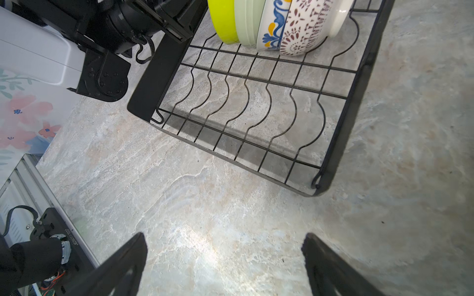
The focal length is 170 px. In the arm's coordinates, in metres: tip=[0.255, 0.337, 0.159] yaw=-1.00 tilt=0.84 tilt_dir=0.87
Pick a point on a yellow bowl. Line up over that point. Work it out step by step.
Yellow bowl: pixel (223, 26)
Where the gripper would land: (260, 223)
Offset right in the image ≈ -0.024 m
Offset up in the image ≈ 0.233 m
Image right, in the arm's axes = (cos(yaw), sin(yaw)) = (cos(-1.00), sin(-1.00)) = (0.540, -0.841)
Image up, in the arm's axes = (-sin(yaw), cos(yaw)) = (0.841, 0.540)
Move = offset right * image right + offset up * image up = -0.024 * (0.540, -0.841) + 0.233 * (0.841, 0.540) = (0.183, 0.146) m
New position = tip + move = (0.255, 0.337) + (0.183, 0.146) = (0.438, 0.483) m
Distance to move = sqrt(0.183^2 + 0.146^2) = 0.234 m
Already lined up (within 0.02 m)? 0.234 >= 0.02, so no
